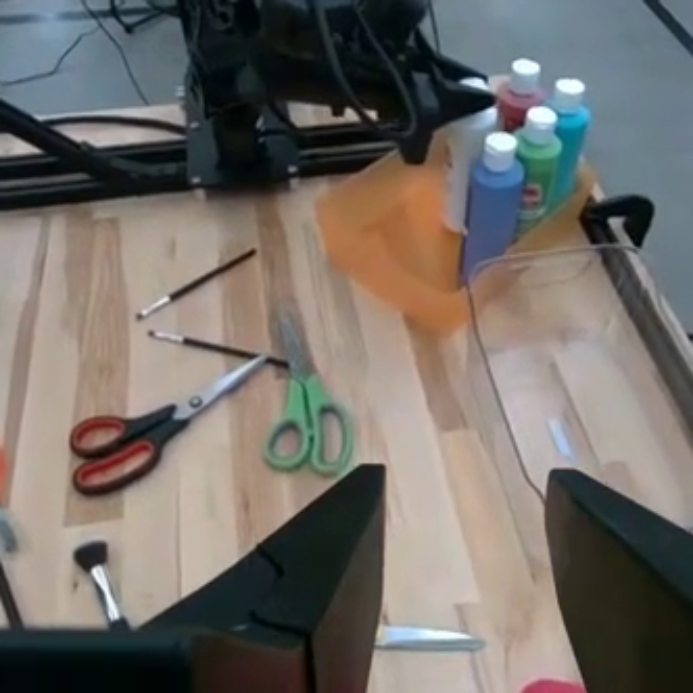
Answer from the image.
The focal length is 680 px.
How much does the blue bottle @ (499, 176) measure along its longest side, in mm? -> 118mm
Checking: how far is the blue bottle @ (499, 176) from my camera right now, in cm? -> 59.4cm
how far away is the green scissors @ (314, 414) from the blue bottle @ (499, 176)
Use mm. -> 265mm
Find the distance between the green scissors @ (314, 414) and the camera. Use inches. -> 23.6in
